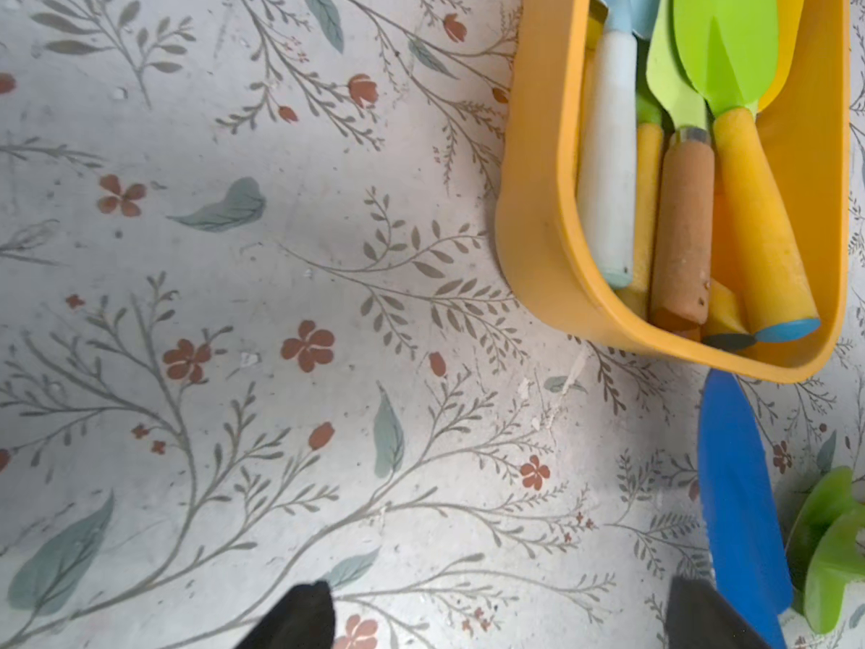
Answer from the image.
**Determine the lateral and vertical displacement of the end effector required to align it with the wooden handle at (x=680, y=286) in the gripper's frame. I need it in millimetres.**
right 76mm; up 15mm

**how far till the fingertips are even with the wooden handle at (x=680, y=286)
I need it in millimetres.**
roughly 119mm

